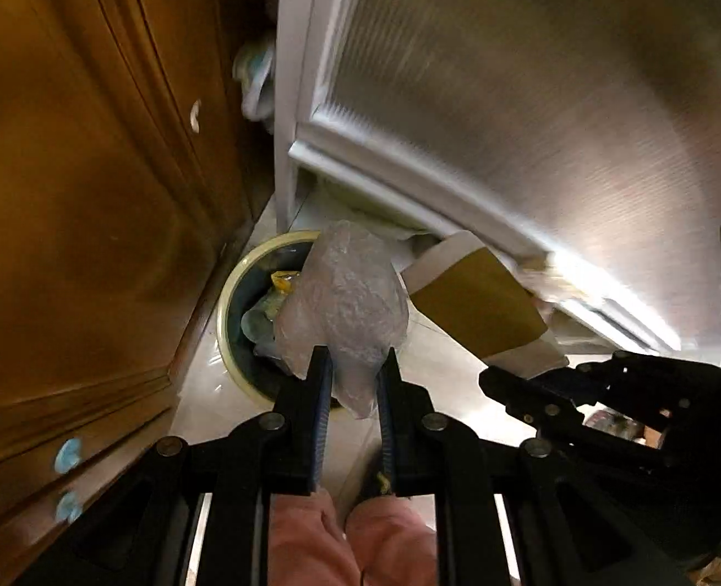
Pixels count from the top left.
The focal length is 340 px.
Seen from the camera, the spot at pixel (453,538) lies at a depth of 4.1 centimeters.
The range from the camera to the spot at pixel (396,439) is 7.3 centimeters.
The depth of the spot at pixel (138,481) is 5.1 centimeters.
From the lens, the spot at pixel (377,303) is about 12.3 centimeters away.
The z-distance from the camera to the spot at pixel (446,438) is 6.6 centimeters.
The spot at pixel (433,210) sits 29.5 centimeters from the camera.
